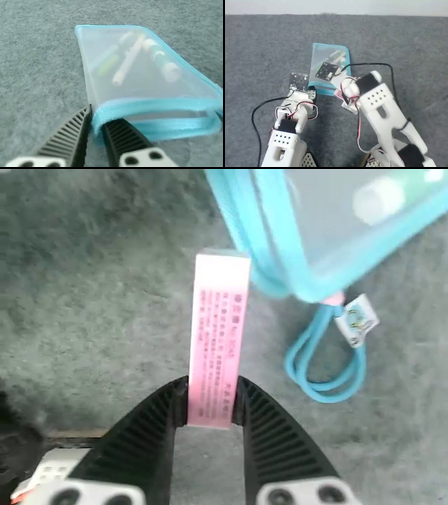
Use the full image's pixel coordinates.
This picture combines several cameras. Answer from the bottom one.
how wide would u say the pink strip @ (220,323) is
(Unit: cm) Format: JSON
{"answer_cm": 1.8}
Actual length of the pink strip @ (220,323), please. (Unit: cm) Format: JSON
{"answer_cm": 6.9}
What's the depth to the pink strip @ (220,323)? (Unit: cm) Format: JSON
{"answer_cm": 11.0}
